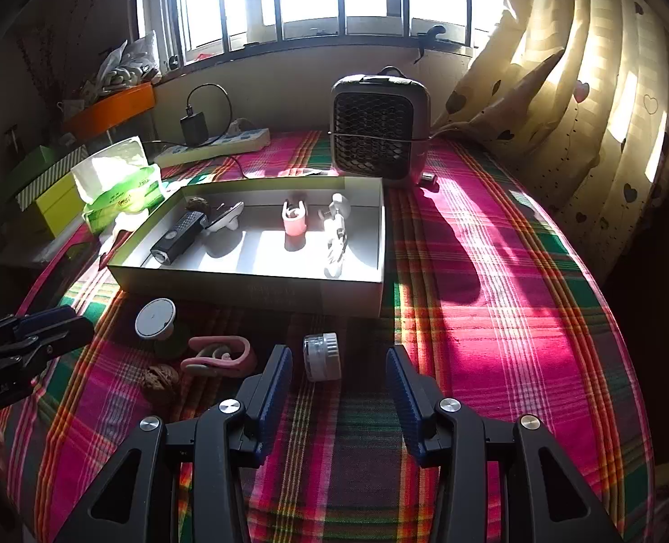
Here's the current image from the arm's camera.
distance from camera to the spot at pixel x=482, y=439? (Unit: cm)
Roughly 5.8 centimeters.
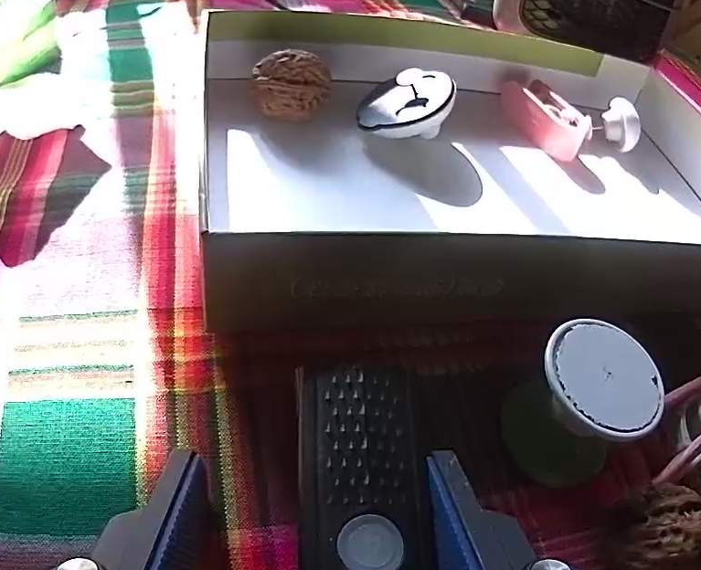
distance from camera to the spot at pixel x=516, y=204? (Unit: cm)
Roughly 21.0 centimeters.
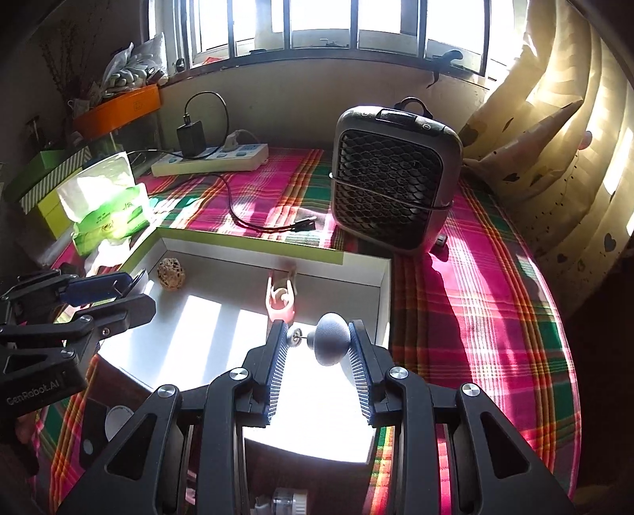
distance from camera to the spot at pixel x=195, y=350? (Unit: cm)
Roughly 16.7 centimeters.
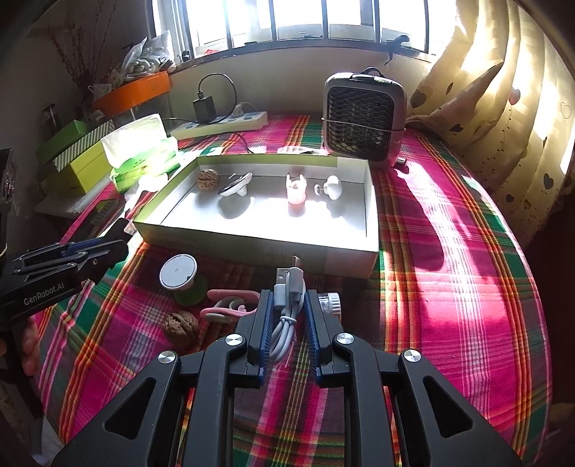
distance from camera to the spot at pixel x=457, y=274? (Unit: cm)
Roughly 16.3 centimeters.
